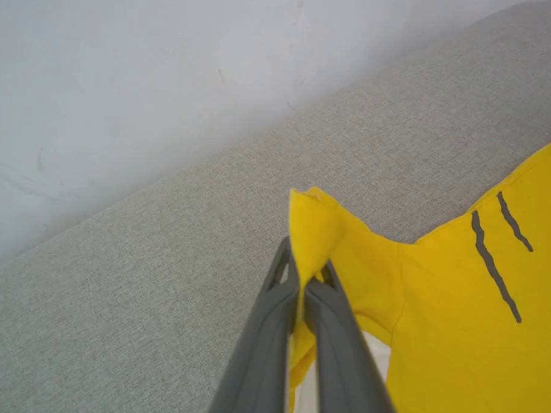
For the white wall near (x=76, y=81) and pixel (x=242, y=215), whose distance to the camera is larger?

white wall near (x=76, y=81)

